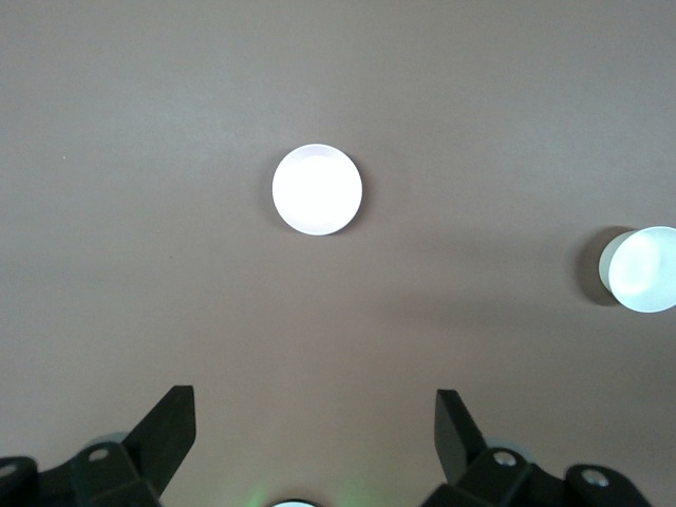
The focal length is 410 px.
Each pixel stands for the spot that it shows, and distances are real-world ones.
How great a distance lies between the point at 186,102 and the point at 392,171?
1.000ft

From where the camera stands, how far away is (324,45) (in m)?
0.551

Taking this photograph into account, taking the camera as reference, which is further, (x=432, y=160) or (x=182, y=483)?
(x=182, y=483)

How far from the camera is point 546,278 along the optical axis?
59.7 cm

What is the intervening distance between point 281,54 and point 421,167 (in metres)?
0.247

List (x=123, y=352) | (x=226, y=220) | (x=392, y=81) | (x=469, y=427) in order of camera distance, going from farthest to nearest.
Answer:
1. (x=123, y=352)
2. (x=226, y=220)
3. (x=392, y=81)
4. (x=469, y=427)

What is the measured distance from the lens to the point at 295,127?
22.56 inches

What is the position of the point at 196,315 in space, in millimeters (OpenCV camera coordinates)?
(-222, 88, 629)

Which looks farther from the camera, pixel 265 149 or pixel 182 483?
pixel 182 483

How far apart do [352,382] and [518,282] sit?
29.2 cm

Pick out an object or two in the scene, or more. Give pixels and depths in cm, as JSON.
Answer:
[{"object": "white bowl", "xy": [639, 268], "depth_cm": 56.3}, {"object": "pink bowl", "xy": [317, 189], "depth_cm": 58.6}, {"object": "table", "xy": [126, 158], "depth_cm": 58.8}]

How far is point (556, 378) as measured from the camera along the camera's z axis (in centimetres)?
62.0

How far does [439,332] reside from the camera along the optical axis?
0.616m

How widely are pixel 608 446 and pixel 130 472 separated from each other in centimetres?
75.2

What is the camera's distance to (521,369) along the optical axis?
621 millimetres

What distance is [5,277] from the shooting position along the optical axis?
0.628 meters

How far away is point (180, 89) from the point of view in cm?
56.7

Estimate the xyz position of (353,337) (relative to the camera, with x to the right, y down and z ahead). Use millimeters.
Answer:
(18, 121, 625)
